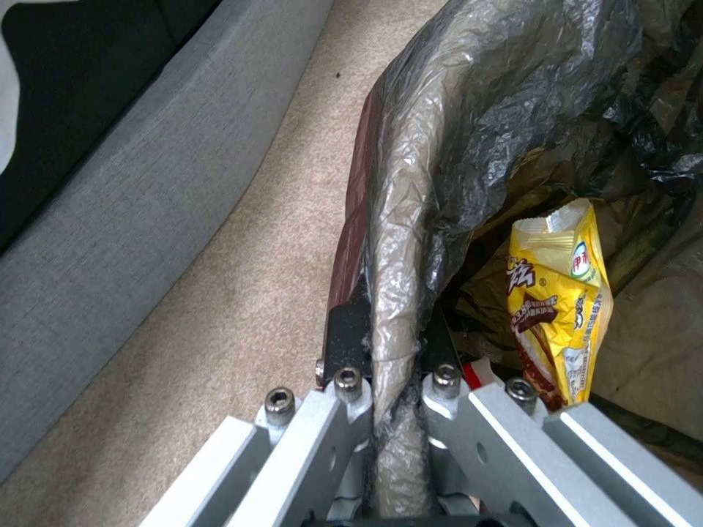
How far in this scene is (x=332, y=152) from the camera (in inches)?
24.28

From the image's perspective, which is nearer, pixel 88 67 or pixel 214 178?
pixel 88 67

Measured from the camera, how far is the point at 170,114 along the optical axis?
17.52 inches

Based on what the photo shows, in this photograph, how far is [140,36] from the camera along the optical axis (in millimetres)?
411

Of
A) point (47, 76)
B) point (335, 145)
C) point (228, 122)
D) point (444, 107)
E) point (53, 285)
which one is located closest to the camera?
point (444, 107)

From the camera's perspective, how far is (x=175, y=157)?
1.532 feet

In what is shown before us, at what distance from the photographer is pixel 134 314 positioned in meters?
0.493

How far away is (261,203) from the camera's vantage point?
57.9cm

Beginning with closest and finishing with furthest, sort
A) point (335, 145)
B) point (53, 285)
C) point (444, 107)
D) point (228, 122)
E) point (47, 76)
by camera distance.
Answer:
point (444, 107) < point (47, 76) < point (53, 285) < point (228, 122) < point (335, 145)

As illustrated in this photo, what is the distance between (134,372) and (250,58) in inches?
14.85

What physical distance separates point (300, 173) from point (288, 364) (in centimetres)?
25.7

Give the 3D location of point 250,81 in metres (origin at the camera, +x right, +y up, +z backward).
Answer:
(-0.153, 0.215, -0.550)

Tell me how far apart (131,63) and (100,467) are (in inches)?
14.31

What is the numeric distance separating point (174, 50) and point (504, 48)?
18.16 inches

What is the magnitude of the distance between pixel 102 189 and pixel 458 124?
16.91 inches

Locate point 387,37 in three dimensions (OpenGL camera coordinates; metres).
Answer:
(0.080, 0.365, -0.755)

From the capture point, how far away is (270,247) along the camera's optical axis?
541mm

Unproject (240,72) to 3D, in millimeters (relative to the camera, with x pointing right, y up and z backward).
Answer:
(-162, 215, -526)

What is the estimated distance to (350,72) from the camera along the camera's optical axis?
28.12 inches

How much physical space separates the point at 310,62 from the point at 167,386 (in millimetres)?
542

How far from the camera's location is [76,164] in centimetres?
38.6

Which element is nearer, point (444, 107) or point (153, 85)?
point (444, 107)

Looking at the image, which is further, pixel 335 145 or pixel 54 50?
pixel 335 145
